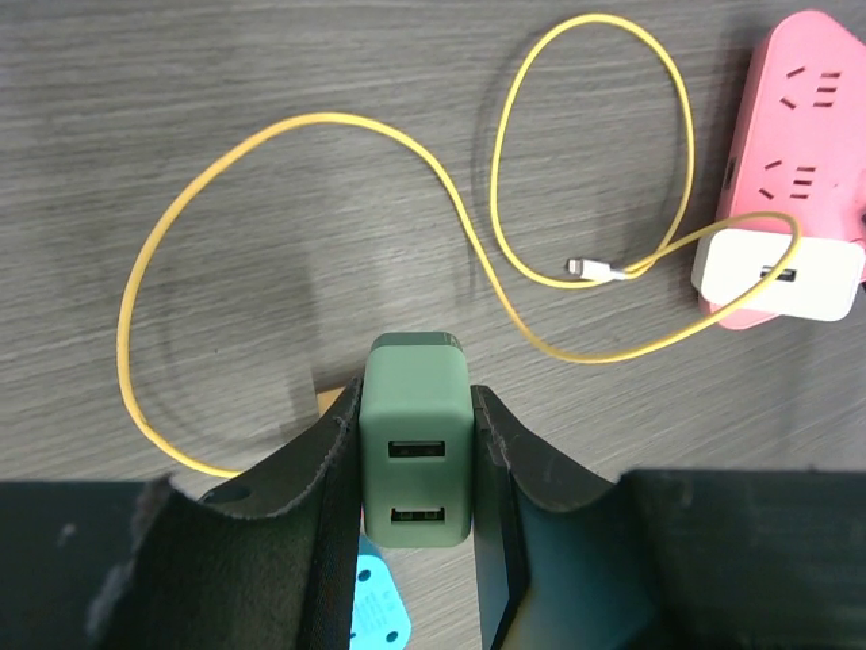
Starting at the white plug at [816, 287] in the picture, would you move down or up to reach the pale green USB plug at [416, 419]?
Down.
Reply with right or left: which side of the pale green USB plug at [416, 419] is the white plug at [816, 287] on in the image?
Right.
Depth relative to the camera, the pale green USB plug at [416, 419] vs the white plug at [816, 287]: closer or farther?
Closer.
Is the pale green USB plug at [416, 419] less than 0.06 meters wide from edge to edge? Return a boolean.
True
